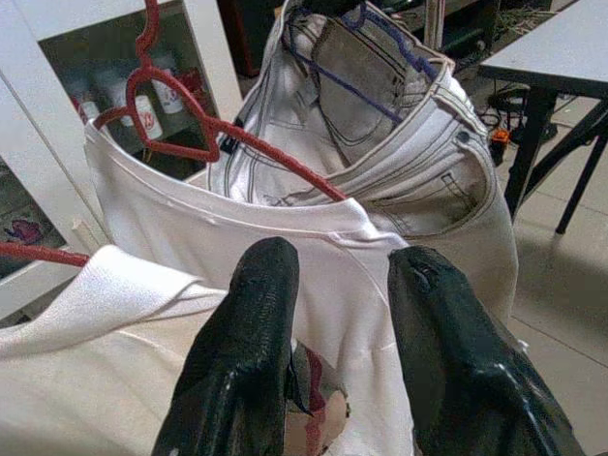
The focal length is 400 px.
- What is the depth value of the point at 430,439 in cm?
- Its depth is about 6.9 centimeters.
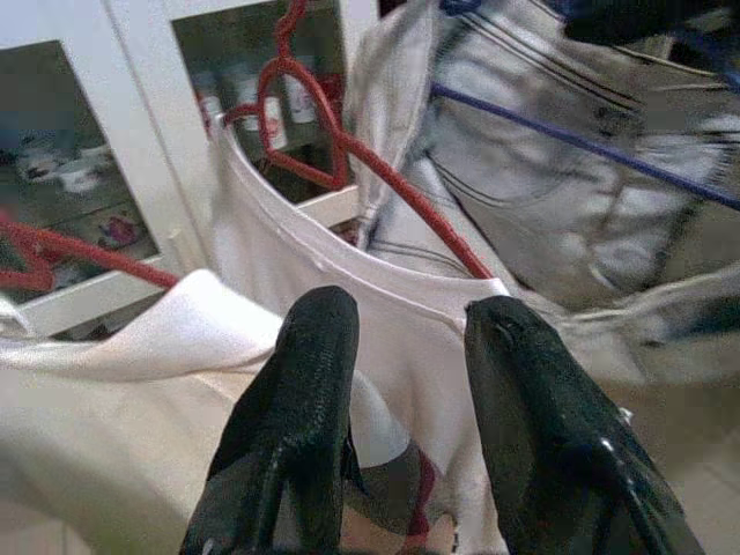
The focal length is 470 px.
- What is the depth value of the point at 278,347 in cm?
- Its depth is about 7.8 centimeters.
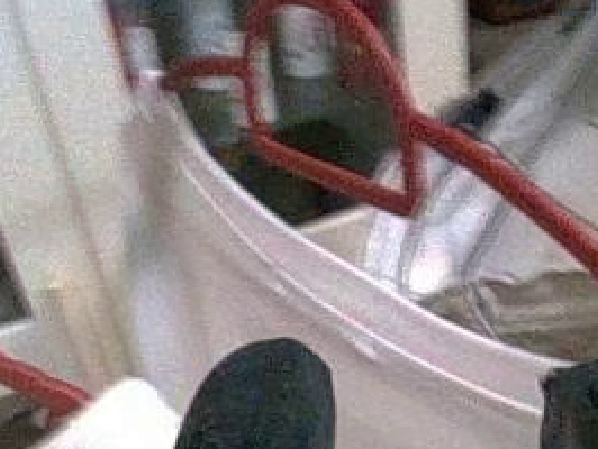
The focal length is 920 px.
- What is the depth value of the point at 493,86 in cm?
- Its depth is about 41.6 centimeters.
